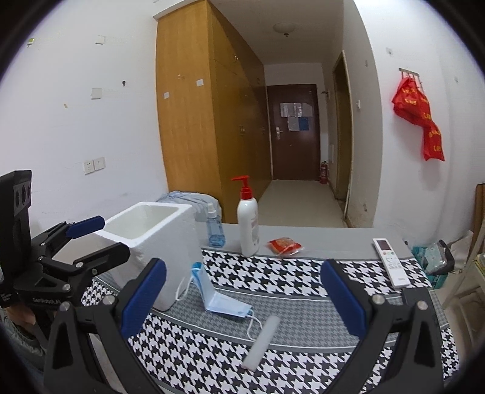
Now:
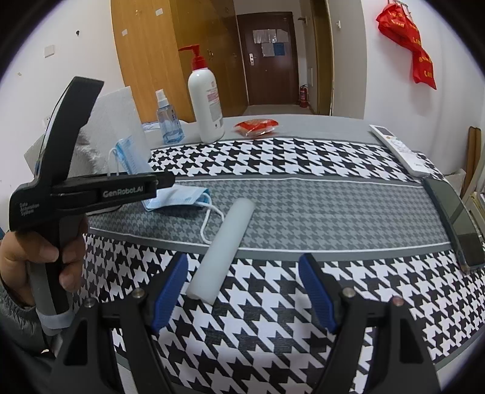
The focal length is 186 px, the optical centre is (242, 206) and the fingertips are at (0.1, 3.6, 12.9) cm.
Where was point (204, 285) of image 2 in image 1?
[250, 362]
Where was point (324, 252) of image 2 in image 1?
[316, 348]
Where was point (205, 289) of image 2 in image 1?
[250, 364]
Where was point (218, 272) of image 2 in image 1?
[258, 356]
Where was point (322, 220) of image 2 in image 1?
[319, 329]
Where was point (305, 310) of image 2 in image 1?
[301, 376]
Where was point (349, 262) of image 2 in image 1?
[329, 354]
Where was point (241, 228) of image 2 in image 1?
[272, 333]
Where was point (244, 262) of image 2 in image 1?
[272, 351]
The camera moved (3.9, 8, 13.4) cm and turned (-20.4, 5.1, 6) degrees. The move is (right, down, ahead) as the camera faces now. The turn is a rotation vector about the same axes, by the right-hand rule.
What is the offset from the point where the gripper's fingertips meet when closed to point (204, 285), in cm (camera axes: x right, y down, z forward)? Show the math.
Same point in image 1: (250, 362)
Lens distortion: too large to triangulate
Estimated depth ≈ 12.8 cm
Right of the camera ≈ -2.8 cm
Down from the camera ≈ 5.9 cm
From the fingertips = (right, down, depth) - fingertips = (-2.8, 5.9, 12.8) - (0.1, 3.6, 12.9) = (-2.9, 2.3, -0.1) cm
Would closing now pinch that exact spot? no
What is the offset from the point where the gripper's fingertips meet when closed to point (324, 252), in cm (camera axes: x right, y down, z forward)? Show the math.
Same point in image 1: (316, 348)
Lens distortion: too large to triangulate
Estimated depth ≈ 14.6 cm
Right of the camera ≈ 7.1 cm
Down from the camera ≈ 4.0 cm
From the fingertips = (right, down, depth) - fingertips = (7.1, 4.0, 14.6) - (0.1, 3.6, 12.9) = (7.0, 0.4, 1.7) cm
Would closing now pinch that exact spot? no
